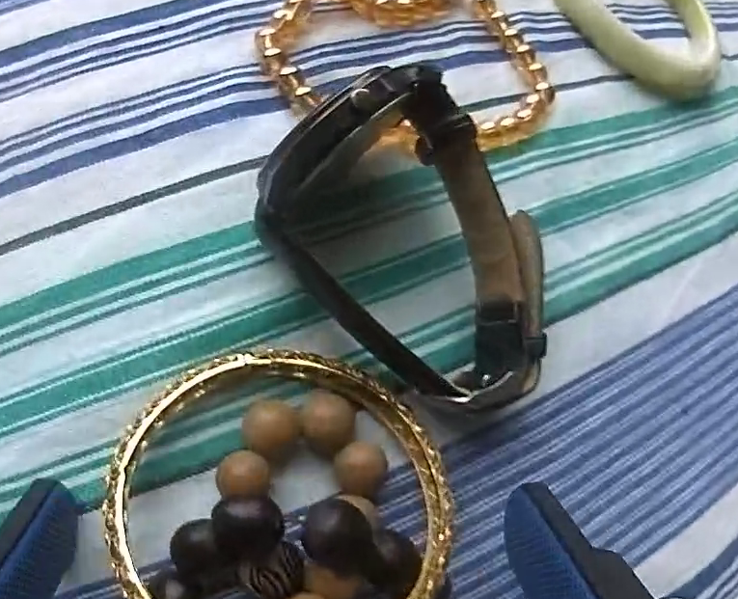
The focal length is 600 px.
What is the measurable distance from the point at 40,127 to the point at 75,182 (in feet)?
0.064

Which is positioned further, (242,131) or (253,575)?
(242,131)

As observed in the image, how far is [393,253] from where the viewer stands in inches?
5.49

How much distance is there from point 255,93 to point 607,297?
0.106 m

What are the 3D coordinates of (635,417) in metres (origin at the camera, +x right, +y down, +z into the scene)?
(0.071, 0.030, 0.145)

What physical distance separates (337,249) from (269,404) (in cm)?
4.0

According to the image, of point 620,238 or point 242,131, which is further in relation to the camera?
point 620,238

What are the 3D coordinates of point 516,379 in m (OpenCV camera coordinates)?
(0.031, 0.016, 0.120)

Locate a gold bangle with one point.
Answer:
(278, 519)

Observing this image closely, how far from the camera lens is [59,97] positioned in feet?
0.424

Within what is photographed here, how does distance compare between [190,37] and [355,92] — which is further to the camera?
[190,37]

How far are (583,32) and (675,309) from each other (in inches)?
3.79

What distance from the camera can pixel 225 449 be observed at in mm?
118

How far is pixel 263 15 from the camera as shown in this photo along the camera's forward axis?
0.493 ft

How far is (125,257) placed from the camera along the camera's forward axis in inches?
4.86

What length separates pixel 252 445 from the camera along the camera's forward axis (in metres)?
0.115

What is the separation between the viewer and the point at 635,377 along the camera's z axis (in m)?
0.148

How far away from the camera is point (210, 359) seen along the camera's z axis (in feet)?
0.399
